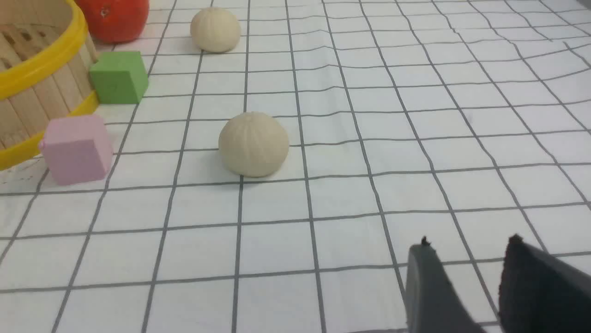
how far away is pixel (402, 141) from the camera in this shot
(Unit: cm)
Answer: 33.7
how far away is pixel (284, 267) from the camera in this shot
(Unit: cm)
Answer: 25.1
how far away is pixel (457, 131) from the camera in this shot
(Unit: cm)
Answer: 34.7
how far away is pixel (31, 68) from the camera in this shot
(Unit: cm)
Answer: 30.2
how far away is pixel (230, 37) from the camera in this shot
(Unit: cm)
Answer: 44.0
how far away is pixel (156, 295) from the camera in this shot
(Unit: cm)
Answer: 23.9
